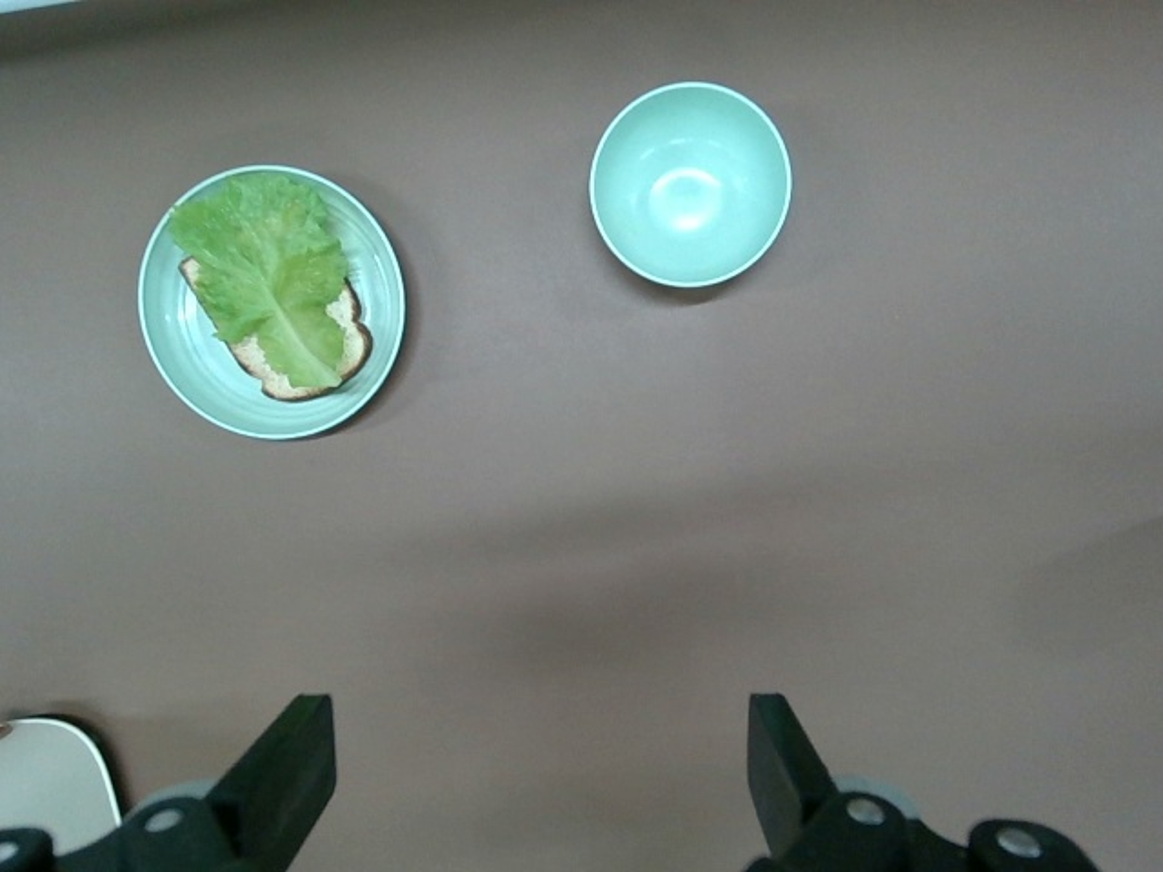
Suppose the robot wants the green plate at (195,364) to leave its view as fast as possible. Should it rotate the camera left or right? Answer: right
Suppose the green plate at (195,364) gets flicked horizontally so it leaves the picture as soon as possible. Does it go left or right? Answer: left
